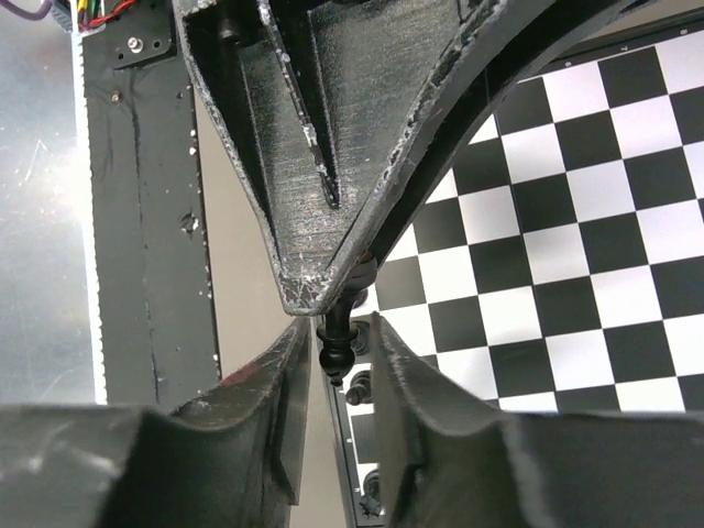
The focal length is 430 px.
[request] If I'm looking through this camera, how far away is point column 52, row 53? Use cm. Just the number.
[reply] 44.2
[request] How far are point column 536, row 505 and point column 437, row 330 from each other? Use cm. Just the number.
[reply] 27.8
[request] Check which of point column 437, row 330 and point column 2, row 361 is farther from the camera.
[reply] point column 2, row 361
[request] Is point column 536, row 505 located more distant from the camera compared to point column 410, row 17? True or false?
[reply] false
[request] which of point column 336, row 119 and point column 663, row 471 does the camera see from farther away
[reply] point column 336, row 119
